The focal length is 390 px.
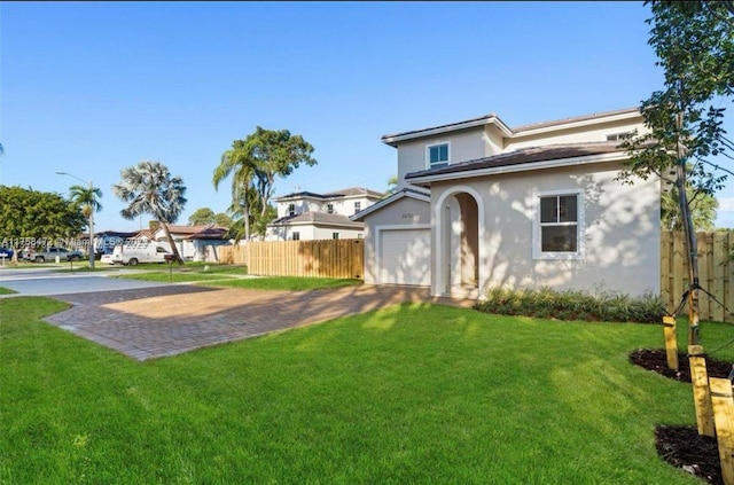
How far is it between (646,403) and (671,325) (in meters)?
1.52

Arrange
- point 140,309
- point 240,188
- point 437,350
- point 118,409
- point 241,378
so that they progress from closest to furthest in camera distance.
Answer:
point 118,409 → point 241,378 → point 437,350 → point 140,309 → point 240,188

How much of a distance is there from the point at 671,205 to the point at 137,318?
631 inches

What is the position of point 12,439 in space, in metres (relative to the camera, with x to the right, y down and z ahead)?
(-3.00, 1.67, 3.32)

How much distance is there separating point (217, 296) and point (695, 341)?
12.5m

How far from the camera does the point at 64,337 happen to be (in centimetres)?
705

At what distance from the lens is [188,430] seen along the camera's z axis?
3.44m

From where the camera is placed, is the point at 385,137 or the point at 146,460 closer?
the point at 146,460

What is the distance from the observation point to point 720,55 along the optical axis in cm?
436

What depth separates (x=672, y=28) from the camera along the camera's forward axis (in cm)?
479

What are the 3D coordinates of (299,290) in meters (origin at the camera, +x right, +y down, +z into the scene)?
(-2.58, 1.85, 15.12)

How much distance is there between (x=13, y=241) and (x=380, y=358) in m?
54.6

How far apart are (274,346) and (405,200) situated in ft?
36.3

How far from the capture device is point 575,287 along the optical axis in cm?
1024

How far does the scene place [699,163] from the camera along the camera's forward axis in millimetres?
5055

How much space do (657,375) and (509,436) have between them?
2811 mm

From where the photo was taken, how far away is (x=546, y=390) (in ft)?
14.2

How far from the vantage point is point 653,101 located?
5.17 m

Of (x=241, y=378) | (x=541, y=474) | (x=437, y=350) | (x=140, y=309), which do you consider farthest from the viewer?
(x=140, y=309)

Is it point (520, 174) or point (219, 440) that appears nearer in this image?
point (219, 440)

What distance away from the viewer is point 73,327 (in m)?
8.13

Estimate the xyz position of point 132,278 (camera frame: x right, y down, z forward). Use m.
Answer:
(-13.07, 1.98, 21.88)

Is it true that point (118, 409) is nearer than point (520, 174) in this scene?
Yes
